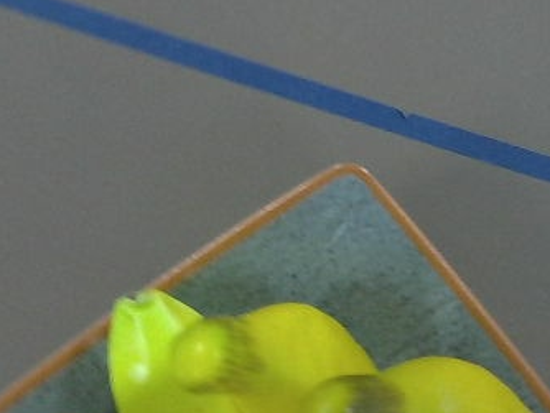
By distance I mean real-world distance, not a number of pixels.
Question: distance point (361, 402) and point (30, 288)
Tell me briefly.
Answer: roughly 21.0 centimeters

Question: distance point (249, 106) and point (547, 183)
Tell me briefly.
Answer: roughly 12.6 centimeters

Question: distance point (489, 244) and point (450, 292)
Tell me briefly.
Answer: roughly 8.9 centimeters

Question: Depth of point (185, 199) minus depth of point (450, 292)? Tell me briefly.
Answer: 8.8 centimeters.

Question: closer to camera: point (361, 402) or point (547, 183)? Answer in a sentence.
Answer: Point (361, 402) is in front.

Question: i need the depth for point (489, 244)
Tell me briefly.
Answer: 29.9 centimeters from the camera.

